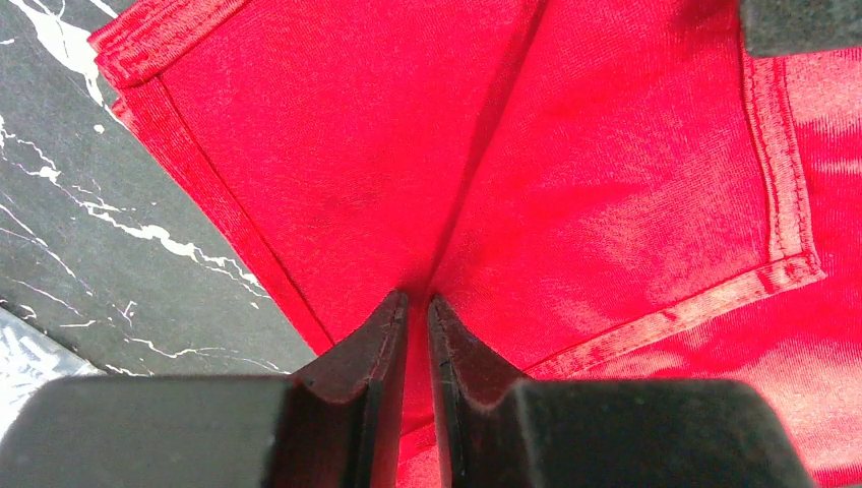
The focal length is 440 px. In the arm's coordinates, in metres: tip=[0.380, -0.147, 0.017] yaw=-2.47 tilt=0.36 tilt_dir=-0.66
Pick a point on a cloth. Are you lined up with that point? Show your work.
Cloth: pixel (540, 158)
Going straight down, the gripper lands at: (416, 300)
Gap right in the picture ≈ 0.035 m
Gap up in the picture ≈ 0.052 m
Picture right, in the arm's axes = (cos(yaw), sin(yaw)) = (cos(-2.47), sin(-2.47)) = (-0.783, -0.622)
Picture up, in the arm's axes = (-sin(yaw), cos(yaw)) = (0.622, -0.783)
Move = gap right × picture right + gap up × picture up = 0.035 × (-0.783, -0.622) + 0.052 × (0.622, -0.783) = (0.005, -0.062) m
New position = tip + move = (0.380, -0.147) + (0.005, -0.062) = (0.385, -0.209) m
Distance to move = √(0.005² + (-0.062)²) = 0.062 m
Lined up (within 0.02 m)? 0.062 ≥ 0.02, so no
